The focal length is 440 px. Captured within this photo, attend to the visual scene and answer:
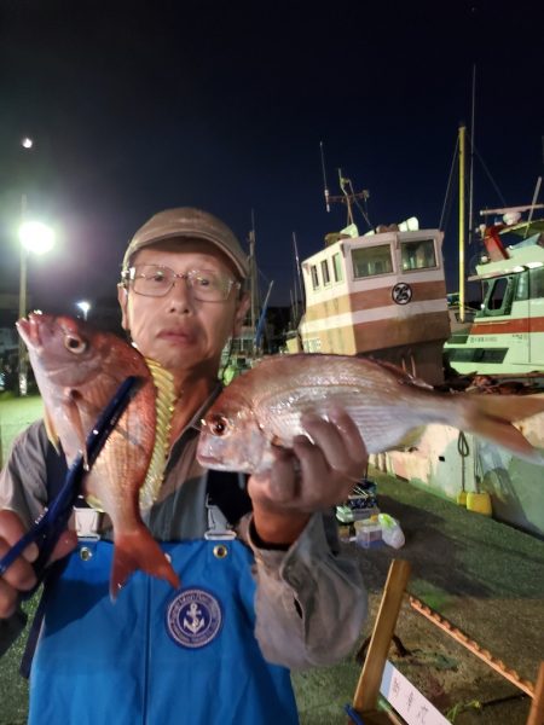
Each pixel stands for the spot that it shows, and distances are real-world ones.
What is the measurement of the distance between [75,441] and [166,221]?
945 millimetres

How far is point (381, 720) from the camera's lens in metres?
2.57

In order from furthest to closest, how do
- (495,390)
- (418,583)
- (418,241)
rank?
(418,241)
(495,390)
(418,583)

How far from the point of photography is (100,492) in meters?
1.34

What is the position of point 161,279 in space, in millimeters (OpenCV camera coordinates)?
(-433, -324, 1735)

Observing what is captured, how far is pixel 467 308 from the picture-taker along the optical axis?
71.9 feet

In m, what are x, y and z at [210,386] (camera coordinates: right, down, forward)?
(-0.26, 0.10, 1.86)

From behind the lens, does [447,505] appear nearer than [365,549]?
No

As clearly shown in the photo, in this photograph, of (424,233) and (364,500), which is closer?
(364,500)

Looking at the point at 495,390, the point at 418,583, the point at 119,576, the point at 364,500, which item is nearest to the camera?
the point at 119,576

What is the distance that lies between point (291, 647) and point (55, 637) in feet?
2.75

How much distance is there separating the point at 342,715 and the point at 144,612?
2.87 meters

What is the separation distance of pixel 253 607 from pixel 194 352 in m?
0.96

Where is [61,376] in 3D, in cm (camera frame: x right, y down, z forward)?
(-63, 4, 133)

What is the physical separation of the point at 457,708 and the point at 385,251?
43.4 feet

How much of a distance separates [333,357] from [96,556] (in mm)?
1132

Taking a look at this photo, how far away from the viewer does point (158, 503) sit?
1.68 metres

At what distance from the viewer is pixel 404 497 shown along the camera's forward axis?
8797 mm

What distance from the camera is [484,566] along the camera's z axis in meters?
5.89

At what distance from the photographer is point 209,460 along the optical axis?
1452mm

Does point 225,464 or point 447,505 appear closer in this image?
point 225,464

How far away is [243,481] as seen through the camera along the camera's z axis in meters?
1.71
